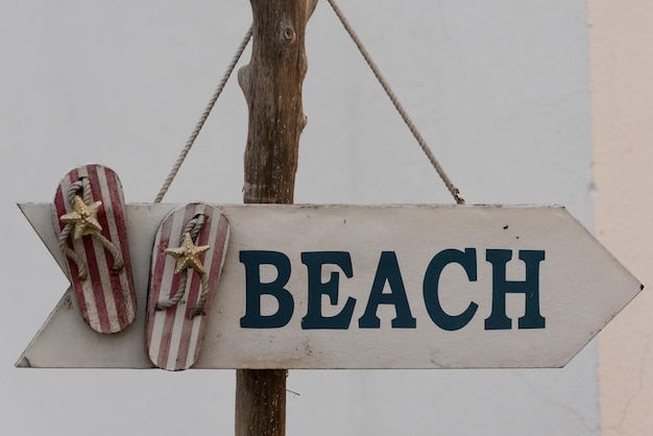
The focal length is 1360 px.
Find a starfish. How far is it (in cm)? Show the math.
Location: (188, 255)
Edges: (166, 248), (203, 267)
Size in the image = sqrt((203 - 166)^2 + (267 - 248)^2) = 42 px
Actual size ≈ 2.7 cm
Depth = focal length * actual size / size in the image = 1360 * 2.7 / 42 = 87.4 cm
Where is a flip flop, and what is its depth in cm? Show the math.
Location: (96, 245)
Edges: (81, 166), (111, 331)
Size in the image = sqrt((111 - 81)^2 + (331 - 166)^2) = 168 px
Actual size ≈ 10.9 cm
Depth = focal length * actual size / size in the image = 1360 * 10.9 / 168 = 88.2 cm
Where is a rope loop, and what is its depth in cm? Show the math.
Location: (185, 274)
Edges: (188, 316), (197, 214)
Size in the image = sqrt((197 - 188)^2 + (316 - 214)^2) = 102 px
Actual size ≈ 6.7 cm
Depth = focal length * actual size / size in the image = 1360 * 6.7 / 102 = 89.3 cm
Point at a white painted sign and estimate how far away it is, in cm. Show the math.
Location: (371, 293)
Edges: (48, 319), (637, 283)
Size in the image = sqrt((637 - 48)^2 + (319 - 283)^2) = 590 px
Actual size ≈ 40.0 cm
Depth = focal length * actual size / size in the image = 1360 * 40.0 / 590 = 92.2 cm
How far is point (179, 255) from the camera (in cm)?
89.0
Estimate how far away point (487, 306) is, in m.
0.933
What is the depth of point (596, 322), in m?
0.949
